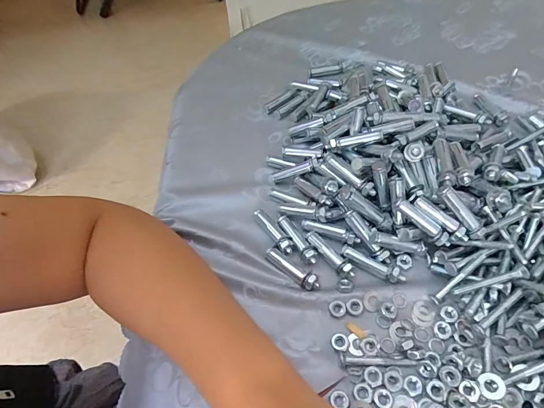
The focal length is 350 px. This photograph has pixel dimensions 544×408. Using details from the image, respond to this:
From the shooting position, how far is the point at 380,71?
0.46 m

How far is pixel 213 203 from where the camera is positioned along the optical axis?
361mm

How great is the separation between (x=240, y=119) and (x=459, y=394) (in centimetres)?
35.1

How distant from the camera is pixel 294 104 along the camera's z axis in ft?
1.43

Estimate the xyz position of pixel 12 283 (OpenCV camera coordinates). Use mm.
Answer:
(-177, 54, 239)

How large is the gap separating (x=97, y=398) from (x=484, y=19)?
0.75 metres

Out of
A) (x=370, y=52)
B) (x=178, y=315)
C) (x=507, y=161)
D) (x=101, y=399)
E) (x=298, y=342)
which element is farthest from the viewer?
(x=370, y=52)

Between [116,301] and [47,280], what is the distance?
51 millimetres

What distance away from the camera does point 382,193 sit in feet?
1.06

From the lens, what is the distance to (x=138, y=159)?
5.191ft

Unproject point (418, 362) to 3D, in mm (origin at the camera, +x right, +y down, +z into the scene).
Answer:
(106, 114, 253)

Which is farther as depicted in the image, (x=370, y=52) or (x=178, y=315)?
(x=370, y=52)

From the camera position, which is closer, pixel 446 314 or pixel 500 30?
pixel 446 314

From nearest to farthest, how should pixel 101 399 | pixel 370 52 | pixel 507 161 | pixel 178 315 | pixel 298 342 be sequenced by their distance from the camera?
pixel 178 315, pixel 298 342, pixel 507 161, pixel 101 399, pixel 370 52

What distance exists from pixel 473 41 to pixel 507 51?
0.154 ft

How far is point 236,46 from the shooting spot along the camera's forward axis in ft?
1.77

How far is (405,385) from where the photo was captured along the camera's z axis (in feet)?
0.81

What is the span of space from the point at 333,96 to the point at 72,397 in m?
0.47

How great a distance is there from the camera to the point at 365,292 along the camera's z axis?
0.29 m

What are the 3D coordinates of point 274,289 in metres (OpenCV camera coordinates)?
(0.002, 0.072, 0.297)

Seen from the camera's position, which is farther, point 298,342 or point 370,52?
point 370,52

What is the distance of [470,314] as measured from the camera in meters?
0.27

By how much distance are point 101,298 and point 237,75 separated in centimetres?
35.3
